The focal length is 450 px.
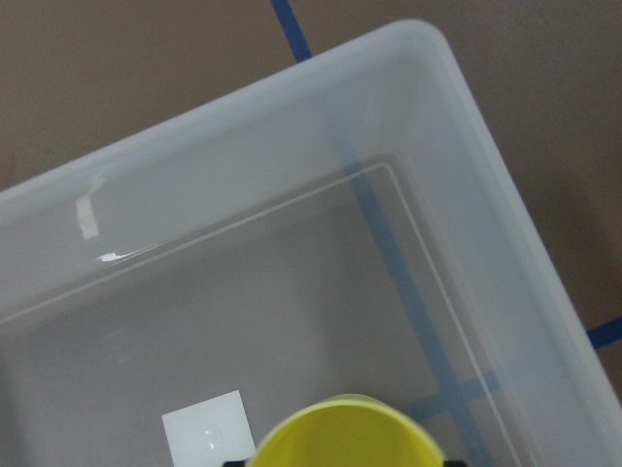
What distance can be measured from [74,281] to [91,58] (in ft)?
0.464

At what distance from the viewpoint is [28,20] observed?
0.297 m

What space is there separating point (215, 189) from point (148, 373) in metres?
0.112

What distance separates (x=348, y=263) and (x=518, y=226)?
113mm

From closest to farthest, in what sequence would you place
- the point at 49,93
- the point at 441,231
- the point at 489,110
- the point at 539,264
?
the point at 539,264 < the point at 441,231 < the point at 489,110 < the point at 49,93

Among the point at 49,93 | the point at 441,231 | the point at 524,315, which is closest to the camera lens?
the point at 524,315

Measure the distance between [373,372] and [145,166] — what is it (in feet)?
0.501

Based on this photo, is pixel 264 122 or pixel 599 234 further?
pixel 599 234

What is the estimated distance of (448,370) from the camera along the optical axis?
23.7 centimetres

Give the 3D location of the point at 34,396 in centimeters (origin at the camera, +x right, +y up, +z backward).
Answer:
(-15.7, -9.1, -25.5)

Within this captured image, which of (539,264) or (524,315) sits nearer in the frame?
(539,264)

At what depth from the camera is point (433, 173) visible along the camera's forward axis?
21.2cm

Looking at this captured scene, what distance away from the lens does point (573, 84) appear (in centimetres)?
25.4

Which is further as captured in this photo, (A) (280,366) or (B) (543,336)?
(A) (280,366)

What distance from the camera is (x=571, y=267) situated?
0.239m

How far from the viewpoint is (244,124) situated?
17.9cm

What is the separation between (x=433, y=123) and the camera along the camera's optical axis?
0.184m

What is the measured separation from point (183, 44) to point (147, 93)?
1.52 inches

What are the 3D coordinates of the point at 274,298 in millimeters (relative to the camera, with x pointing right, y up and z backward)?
(-20, -34, -251)

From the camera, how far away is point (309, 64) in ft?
0.535

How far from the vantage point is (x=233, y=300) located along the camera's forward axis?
0.828ft

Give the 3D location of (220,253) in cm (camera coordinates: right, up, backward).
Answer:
(-5.2, -1.0, -25.8)

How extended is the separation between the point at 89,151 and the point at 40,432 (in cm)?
16.4
